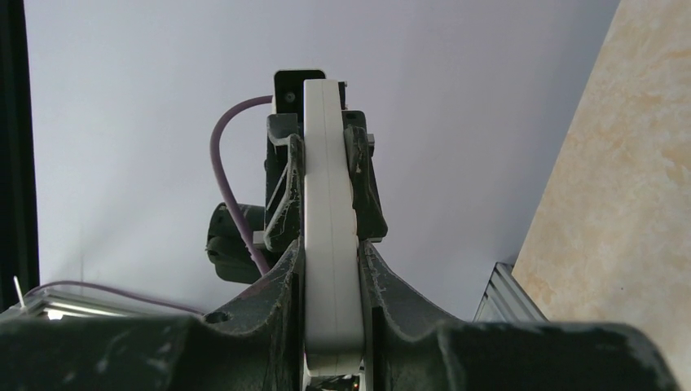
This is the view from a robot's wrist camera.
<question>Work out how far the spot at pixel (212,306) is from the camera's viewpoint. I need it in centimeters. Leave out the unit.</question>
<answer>76.2</answer>
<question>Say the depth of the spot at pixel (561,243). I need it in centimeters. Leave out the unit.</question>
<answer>53.0</answer>
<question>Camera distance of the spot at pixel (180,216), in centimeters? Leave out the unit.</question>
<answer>69.4</answer>
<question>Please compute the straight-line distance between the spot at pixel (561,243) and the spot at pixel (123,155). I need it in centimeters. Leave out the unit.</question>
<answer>77.0</answer>
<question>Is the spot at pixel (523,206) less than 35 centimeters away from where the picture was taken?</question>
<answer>No</answer>
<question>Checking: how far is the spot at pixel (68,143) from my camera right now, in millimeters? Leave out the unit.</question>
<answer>654</answer>
